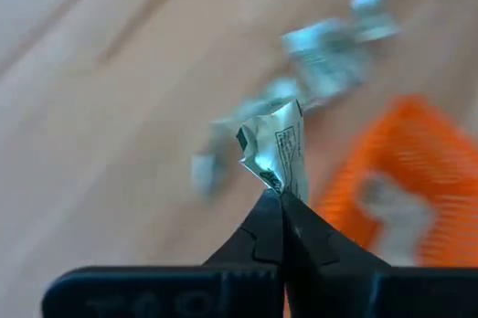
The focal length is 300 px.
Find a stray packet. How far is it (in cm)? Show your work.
Position in the image: (330, 57)
Edges: (316, 22), (340, 94)
Span in pixels = sqrt((340 - 316)**2 + (94 - 22)**2) = 76 px
Real span ~ 5.9 cm
Distance from the camera = focal length * real span / span in pixels = 300 * 5.9 / 76 = 23.3 cm
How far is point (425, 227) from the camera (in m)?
0.237
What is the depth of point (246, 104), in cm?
22.5
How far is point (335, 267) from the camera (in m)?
0.058
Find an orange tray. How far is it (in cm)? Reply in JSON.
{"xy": [413, 147], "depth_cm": 22.8}
